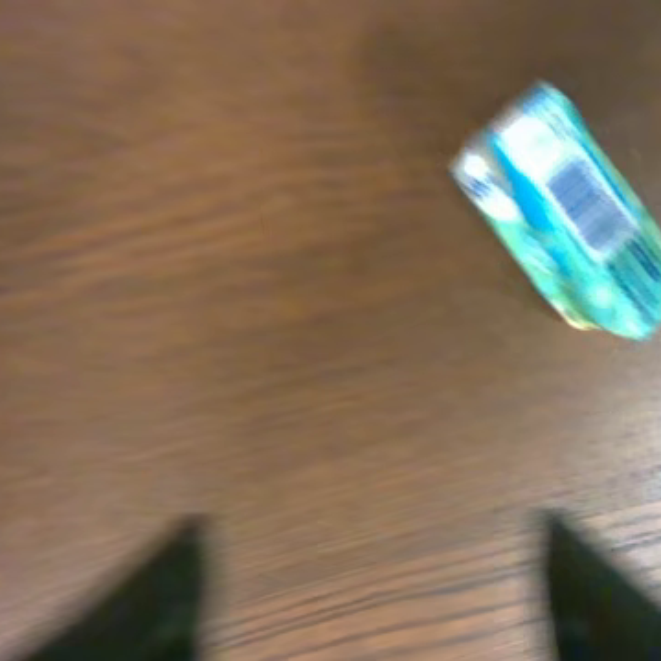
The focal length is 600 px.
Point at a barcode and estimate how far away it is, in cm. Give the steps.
Position in the image: (603, 223)
Opposite edges: (562, 169), (618, 244)
Size in pixels = √((618 - 562)² + (244 - 169)²) = 94 px
True size ≈ 2.7 cm
Depth = focal length · true size / size in pixels = 600 · 2.7 / 94 = 17.2 cm
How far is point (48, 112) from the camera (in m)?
0.20
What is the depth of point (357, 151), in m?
0.21
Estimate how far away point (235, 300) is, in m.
0.21
